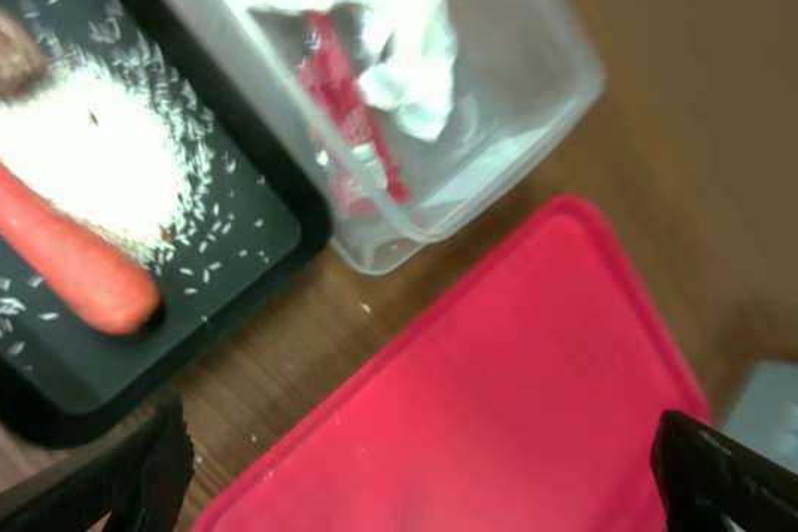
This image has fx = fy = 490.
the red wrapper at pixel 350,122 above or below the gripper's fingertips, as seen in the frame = Above.
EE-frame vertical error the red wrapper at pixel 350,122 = 0.7 inches up.
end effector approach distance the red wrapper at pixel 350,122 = 9.9 inches.
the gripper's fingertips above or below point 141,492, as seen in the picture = Above.
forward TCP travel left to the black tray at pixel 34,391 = 4.7 inches.
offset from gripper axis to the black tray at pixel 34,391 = 7.7 inches to the left and 3.6 inches down.
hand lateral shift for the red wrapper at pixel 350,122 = 1.8 inches to the left.
